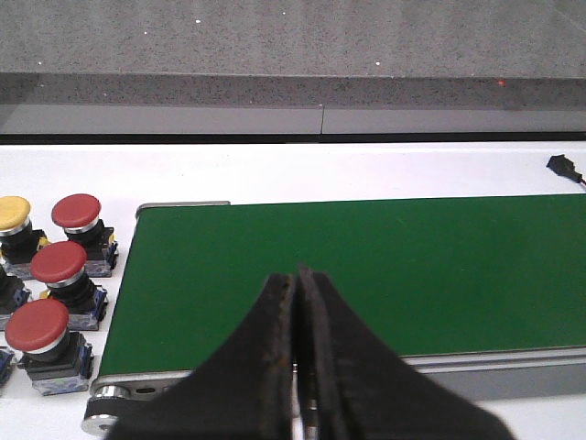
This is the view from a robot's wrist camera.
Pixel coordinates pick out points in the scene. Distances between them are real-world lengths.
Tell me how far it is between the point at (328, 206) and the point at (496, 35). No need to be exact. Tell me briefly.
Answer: Approximately 400 millimetres.
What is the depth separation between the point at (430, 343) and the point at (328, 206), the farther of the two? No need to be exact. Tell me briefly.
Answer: Estimated 95 millimetres.
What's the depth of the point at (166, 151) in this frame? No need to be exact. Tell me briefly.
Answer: Roughly 556 millimetres from the viewpoint.
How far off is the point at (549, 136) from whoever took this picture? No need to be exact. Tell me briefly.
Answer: Approximately 602 millimetres.
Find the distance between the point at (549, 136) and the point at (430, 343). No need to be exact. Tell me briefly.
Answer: approx 433 millimetres
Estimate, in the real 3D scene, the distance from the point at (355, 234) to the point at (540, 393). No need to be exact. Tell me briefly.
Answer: ~180 millimetres
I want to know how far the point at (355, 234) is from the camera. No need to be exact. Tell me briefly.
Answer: Around 369 millimetres.
